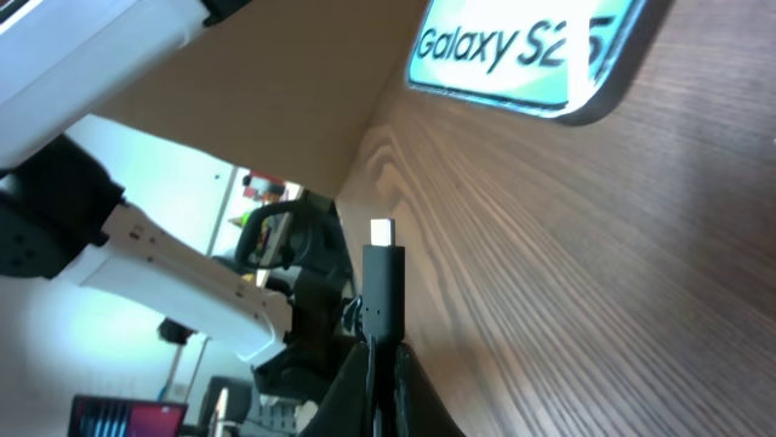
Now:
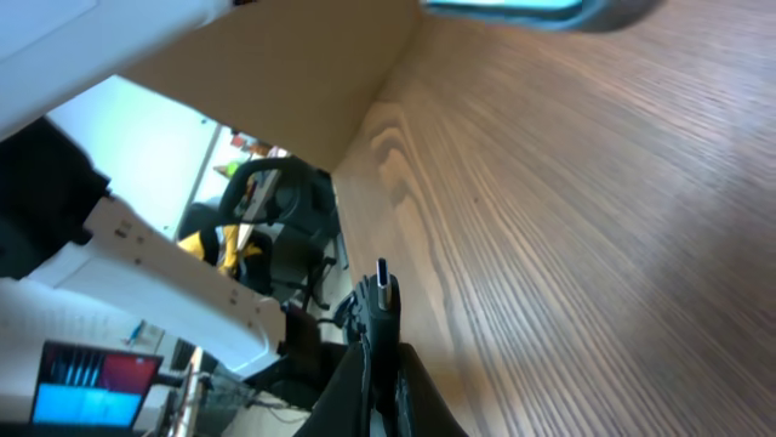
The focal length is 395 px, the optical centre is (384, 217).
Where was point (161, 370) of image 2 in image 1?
[187, 421]
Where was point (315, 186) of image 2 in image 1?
[326, 225]
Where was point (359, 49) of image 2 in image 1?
[347, 81]
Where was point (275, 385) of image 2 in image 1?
[284, 372]
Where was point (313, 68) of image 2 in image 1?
[308, 102]
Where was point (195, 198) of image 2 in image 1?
[212, 252]
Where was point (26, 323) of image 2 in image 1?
[55, 391]
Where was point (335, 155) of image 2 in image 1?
[336, 182]
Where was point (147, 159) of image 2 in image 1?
[166, 218]
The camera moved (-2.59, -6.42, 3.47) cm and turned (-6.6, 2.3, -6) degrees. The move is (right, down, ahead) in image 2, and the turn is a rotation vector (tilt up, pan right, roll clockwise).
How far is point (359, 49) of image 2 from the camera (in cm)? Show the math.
In image 1: (347, 81)
Lens distortion: small
With the camera's turn undone = (347, 81) rotated by (6.6, -2.3, 6) degrees = (346, 23)
Parallax in y = 23 - 49 = -26 px
Pixels from centre = 23 - 217 = -194 px
Depth = (focal length * move down - pixels from centre * move ahead) / parallax = (395 * (-6.42) - (-194) * 3.47) / (-26) = (-2535.9 - (-673.18)) / (-26) = -1862.72 / (-26) = 71.6 cm
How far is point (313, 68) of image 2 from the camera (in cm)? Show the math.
In image 1: (308, 102)
Lens distortion: small
With the camera's turn undone = (308, 102) rotated by (6.6, -2.3, 6) degrees = (303, 41)
Parallax in y = 41 - 68 = -27 px
Pixels from centre = 41 - 217 = -176 px
Depth = (focal length * move down - pixels from centre * move ahead) / parallax = (395 * (-6.42) - (-176) * 3.47) / (-27) = (-2535.9 - (-610.72)) / (-27) = -1925.18 / (-27) = 71.3 cm
